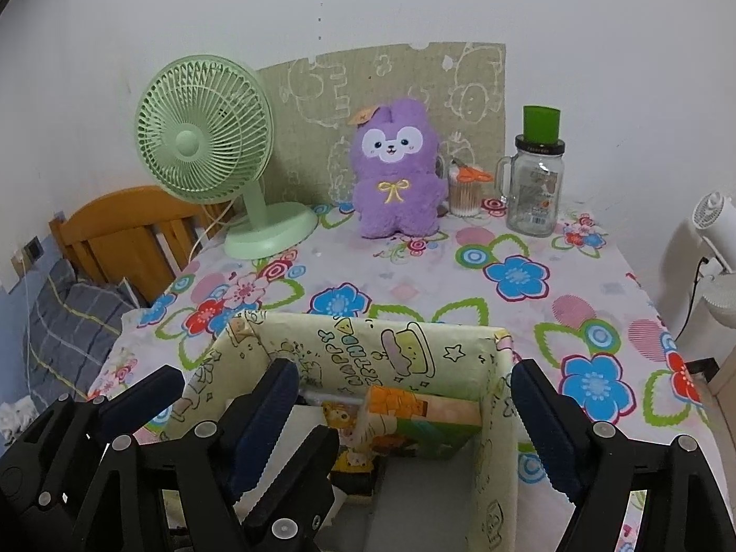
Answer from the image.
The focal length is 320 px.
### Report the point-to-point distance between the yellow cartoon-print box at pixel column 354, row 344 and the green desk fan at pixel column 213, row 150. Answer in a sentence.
The distance is about 0.316 m.

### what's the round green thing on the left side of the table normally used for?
blowing air to cool people

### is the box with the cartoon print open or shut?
open

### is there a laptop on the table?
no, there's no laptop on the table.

